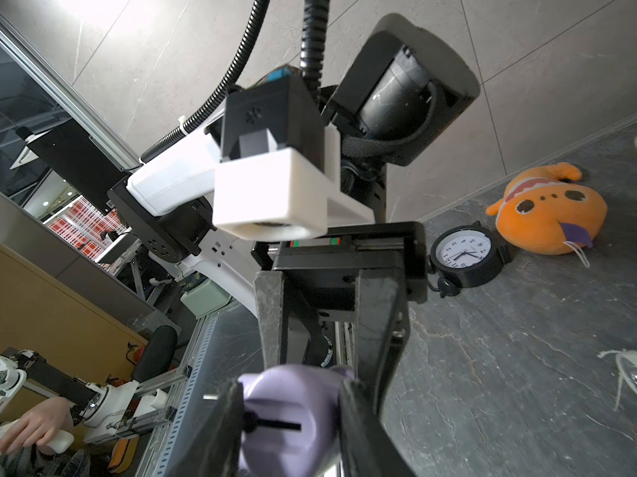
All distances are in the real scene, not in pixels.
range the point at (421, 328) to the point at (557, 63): 53 cm
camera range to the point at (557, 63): 55 cm
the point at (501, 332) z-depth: 41 cm
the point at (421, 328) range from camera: 48 cm
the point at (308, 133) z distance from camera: 10 cm
